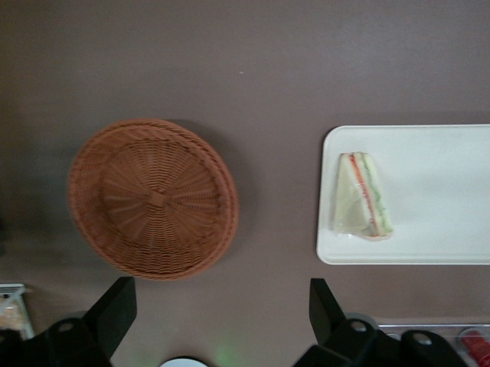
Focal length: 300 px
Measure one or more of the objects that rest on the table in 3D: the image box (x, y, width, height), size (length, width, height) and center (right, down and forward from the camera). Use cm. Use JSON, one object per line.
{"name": "brown wicker basket", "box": [68, 119, 170, 161], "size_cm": [28.2, 28.1, 6.1], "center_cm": [-15.6, 3.0, 52.6]}

